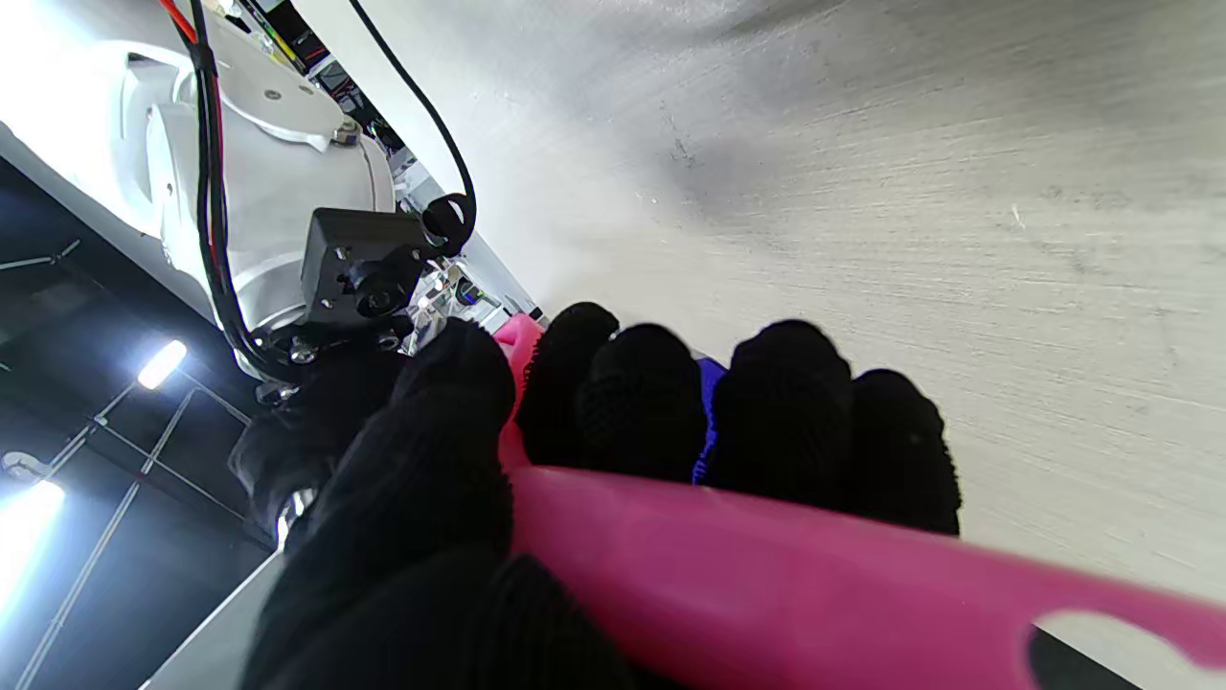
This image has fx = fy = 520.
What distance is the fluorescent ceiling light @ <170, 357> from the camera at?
It's 4394 millimetres away.

